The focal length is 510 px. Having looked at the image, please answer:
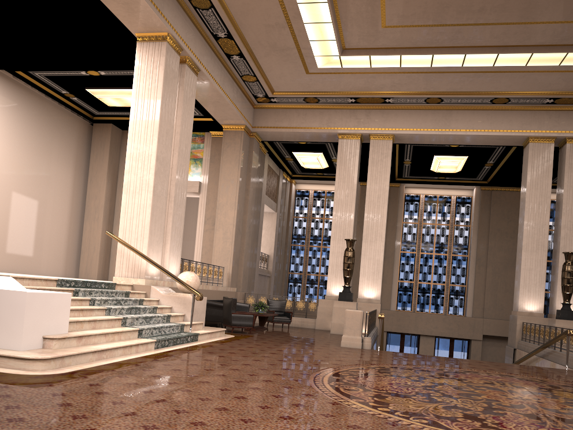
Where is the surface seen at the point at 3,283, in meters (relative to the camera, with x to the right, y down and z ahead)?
(-3.54, 0.85, 6.32)

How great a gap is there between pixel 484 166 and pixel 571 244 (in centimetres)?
562

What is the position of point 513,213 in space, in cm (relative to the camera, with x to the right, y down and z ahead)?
(968, -6, 2183)

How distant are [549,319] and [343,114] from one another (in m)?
8.70

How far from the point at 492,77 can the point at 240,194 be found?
26.6ft

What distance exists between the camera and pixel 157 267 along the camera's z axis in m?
9.89

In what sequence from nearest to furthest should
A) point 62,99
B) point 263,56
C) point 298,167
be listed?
point 263,56
point 62,99
point 298,167

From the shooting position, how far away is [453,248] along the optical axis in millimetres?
22697

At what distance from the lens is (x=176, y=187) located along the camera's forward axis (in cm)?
1206

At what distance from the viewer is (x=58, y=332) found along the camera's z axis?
6.18 meters

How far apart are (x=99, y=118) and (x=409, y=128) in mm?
10382

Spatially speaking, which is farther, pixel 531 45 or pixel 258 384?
pixel 531 45

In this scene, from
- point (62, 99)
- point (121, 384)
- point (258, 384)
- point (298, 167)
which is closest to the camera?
point (121, 384)

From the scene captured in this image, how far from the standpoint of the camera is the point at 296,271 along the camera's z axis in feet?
78.7

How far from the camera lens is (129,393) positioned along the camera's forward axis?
178 inches

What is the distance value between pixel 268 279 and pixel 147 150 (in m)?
11.3

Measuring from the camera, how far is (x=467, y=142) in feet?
54.7

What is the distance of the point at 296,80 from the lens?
612 inches

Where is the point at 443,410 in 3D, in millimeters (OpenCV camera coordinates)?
(1584, 1959, 4947)

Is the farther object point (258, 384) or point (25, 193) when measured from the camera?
point (25, 193)

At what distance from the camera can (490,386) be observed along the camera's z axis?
6.75 m

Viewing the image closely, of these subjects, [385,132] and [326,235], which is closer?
[385,132]

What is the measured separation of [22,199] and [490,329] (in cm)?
1799
